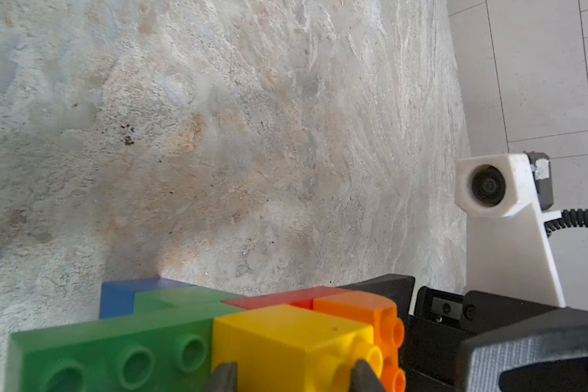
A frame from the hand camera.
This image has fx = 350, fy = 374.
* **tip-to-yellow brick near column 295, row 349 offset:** Right: 0.0 inches, up: 0.8 inches, back: 0.3 inches.
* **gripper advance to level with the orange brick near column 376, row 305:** 0.9 inches.
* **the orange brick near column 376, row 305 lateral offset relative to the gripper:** Right: 1.1 inches.
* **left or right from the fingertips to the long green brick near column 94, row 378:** Left.
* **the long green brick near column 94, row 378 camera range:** 3.1 inches.
